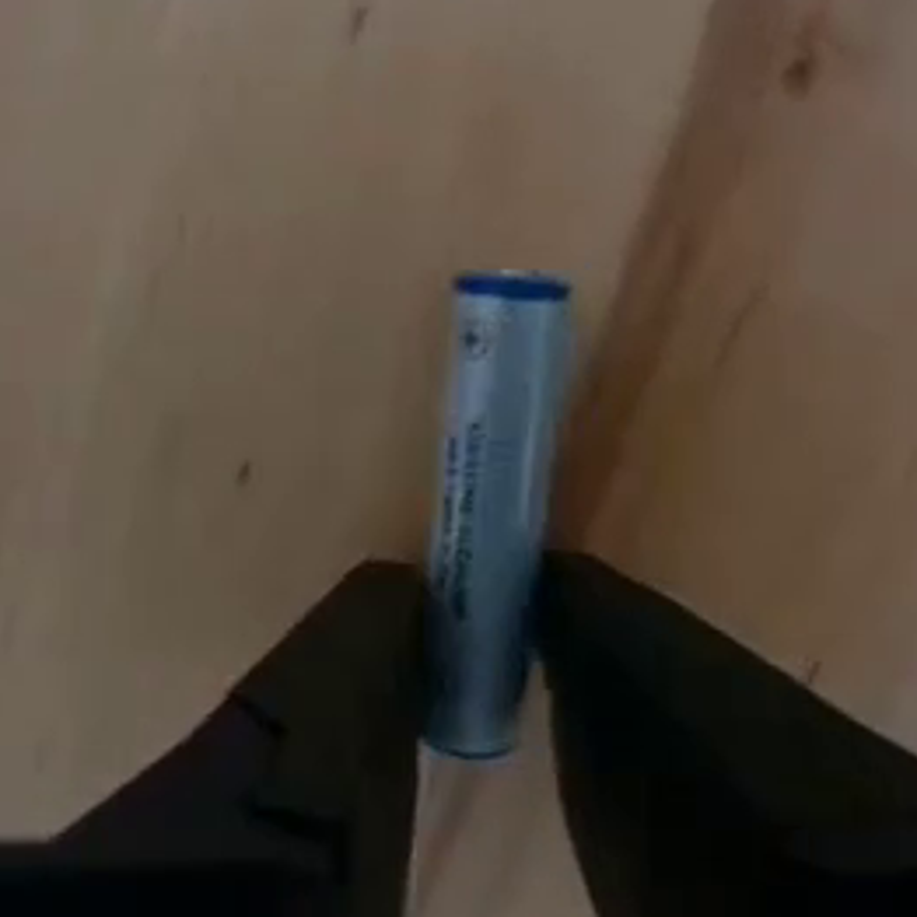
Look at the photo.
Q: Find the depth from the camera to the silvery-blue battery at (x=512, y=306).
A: around 9.2 centimetres
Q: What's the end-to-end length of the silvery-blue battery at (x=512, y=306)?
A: around 4.2 centimetres
